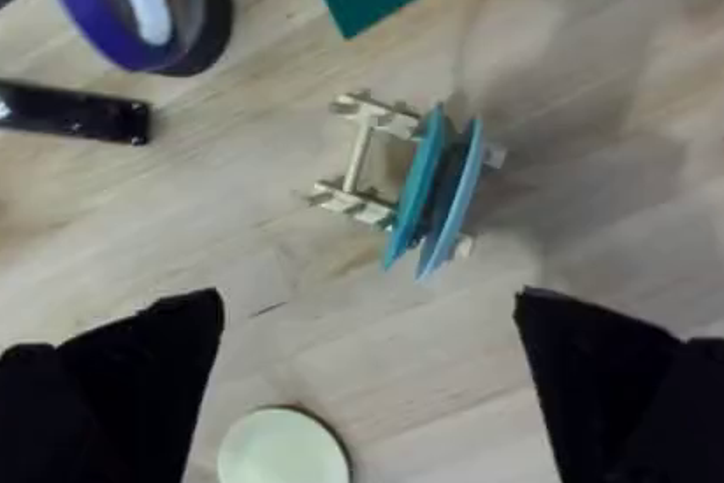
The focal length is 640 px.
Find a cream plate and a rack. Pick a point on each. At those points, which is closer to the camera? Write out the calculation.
Cream plate: at (283, 454), depth ~ 53.6 cm
Rack: at (366, 160), depth ~ 48.3 cm
Comparison: 48.3 < 53.6
Closer to the camera: rack
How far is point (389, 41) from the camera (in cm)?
46.5
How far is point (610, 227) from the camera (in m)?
0.456
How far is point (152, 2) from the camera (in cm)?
45.5
